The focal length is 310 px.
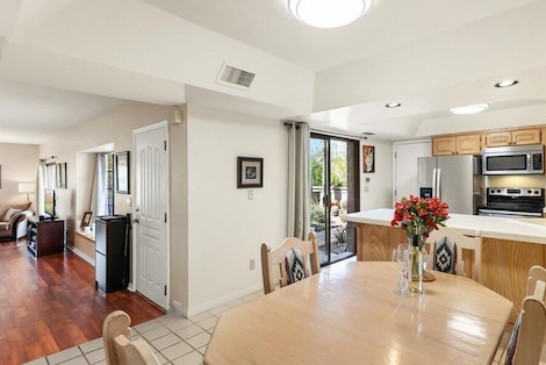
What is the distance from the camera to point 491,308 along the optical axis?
1.38 metres

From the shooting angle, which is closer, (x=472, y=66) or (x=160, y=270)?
(x=472, y=66)

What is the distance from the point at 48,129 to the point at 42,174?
108 inches

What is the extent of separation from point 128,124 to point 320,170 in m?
2.72

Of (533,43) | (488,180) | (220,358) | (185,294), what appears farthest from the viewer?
(488,180)

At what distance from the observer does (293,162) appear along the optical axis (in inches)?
157

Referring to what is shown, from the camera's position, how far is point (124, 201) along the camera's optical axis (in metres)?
4.53

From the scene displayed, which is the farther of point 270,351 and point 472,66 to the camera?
point 472,66

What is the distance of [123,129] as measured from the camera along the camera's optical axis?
443 cm

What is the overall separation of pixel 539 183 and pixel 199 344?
4.93 m

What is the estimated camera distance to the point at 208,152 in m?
3.31

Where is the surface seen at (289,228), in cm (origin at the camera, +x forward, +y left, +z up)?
(403, -24, -59)

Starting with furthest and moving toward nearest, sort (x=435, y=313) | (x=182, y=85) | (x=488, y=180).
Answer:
(x=488, y=180) → (x=182, y=85) → (x=435, y=313)

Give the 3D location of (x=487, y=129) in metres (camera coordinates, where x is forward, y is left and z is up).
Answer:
(4.40, -3.30, 0.81)

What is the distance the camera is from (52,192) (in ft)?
22.2

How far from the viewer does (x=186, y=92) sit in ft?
8.96

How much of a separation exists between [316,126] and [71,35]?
2935mm

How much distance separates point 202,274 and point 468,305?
2520 mm

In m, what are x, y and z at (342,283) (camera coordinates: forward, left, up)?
(1.81, -0.42, -0.59)

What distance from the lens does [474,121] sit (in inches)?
175

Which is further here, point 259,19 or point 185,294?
point 185,294

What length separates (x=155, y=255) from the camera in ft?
11.9

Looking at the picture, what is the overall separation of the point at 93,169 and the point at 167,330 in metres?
4.41
